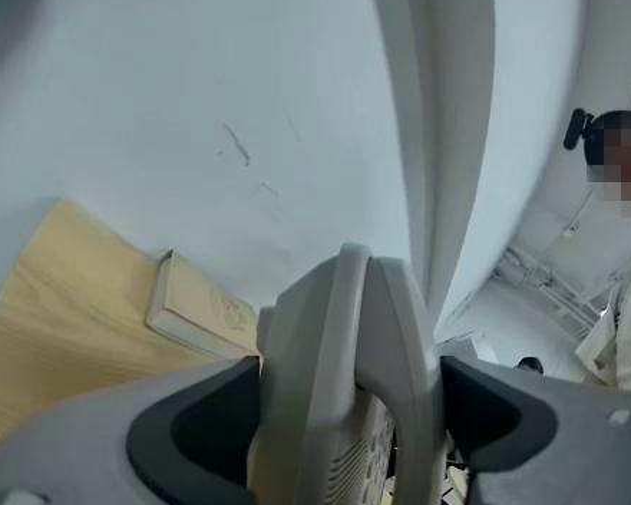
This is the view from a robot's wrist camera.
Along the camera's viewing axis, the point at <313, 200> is 0.49 metres out.
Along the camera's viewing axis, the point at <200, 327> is 0.30 metres out.
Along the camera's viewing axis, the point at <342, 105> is 0.38 metres out.
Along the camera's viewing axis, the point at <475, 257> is 1.10 metres out.
